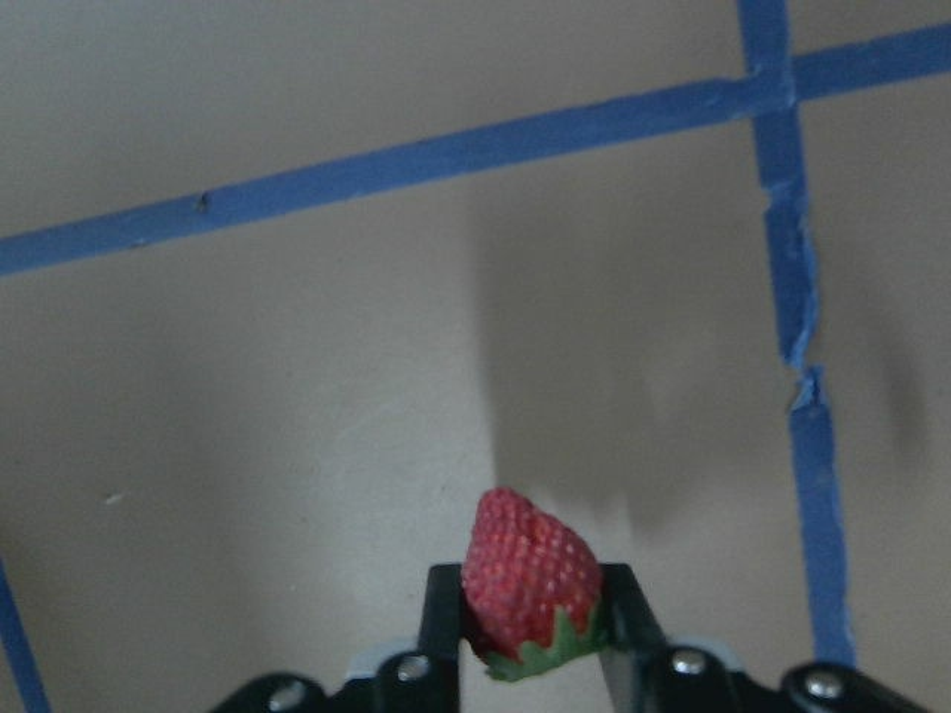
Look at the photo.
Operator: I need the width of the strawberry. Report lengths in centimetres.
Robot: 2.7 centimeters, roughly.
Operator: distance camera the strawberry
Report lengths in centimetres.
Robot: I'd estimate 13.2 centimeters.
